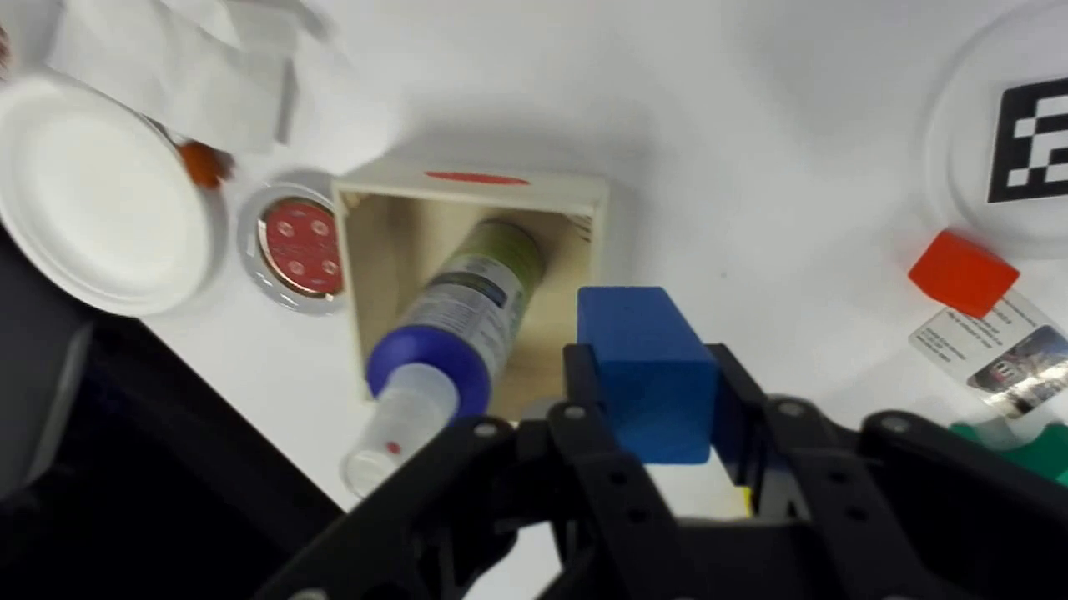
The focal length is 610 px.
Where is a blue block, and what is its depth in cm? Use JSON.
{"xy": [647, 328], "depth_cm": 16.7}
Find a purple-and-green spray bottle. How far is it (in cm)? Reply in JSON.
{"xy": [467, 309], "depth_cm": 26.5}
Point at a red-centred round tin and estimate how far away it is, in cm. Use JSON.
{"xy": [299, 245], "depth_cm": 38.5}
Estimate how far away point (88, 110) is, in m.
0.364
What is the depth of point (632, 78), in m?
0.314
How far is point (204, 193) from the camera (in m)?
0.383
